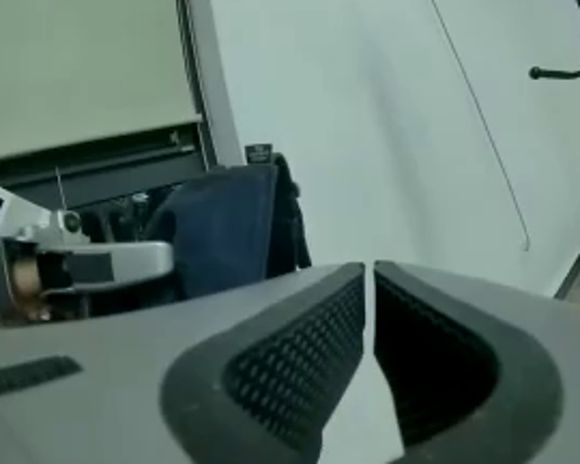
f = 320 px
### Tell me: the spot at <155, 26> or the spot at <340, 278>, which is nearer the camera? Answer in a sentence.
That's the spot at <340, 278>.

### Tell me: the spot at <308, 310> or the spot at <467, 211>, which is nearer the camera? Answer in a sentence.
That's the spot at <308, 310>.

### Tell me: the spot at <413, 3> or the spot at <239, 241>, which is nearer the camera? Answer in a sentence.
That's the spot at <239, 241>.

